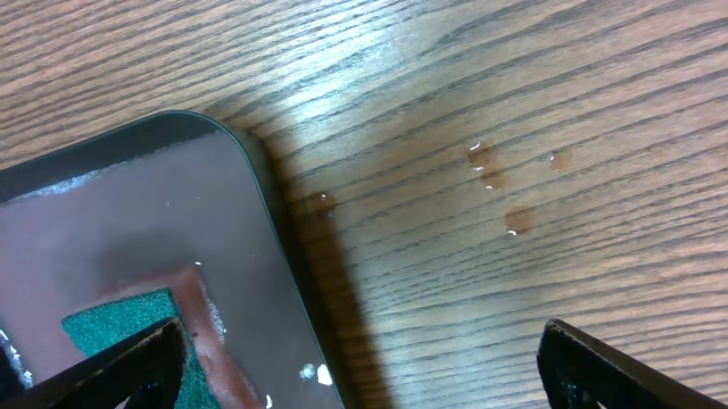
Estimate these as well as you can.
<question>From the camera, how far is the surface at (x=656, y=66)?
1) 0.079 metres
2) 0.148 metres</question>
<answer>2) 0.148 metres</answer>
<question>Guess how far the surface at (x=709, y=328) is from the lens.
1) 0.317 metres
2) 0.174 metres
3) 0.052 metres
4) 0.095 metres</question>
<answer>2) 0.174 metres</answer>
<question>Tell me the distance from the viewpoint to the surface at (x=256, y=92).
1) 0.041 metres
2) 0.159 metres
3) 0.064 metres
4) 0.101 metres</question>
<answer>2) 0.159 metres</answer>
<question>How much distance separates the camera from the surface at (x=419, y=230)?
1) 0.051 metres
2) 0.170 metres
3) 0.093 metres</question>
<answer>2) 0.170 metres</answer>
